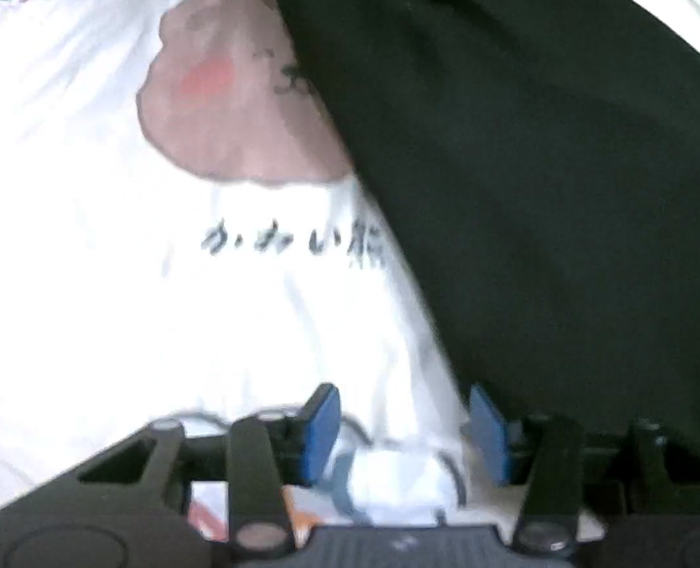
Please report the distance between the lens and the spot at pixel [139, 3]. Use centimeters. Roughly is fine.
34 centimeters
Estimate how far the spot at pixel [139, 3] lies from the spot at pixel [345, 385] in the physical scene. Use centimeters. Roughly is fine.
36 centimeters
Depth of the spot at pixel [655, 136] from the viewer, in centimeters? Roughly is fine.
26 centimeters
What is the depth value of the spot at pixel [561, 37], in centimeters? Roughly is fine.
29 centimeters
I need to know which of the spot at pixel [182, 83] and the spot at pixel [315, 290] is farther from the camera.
the spot at pixel [182, 83]
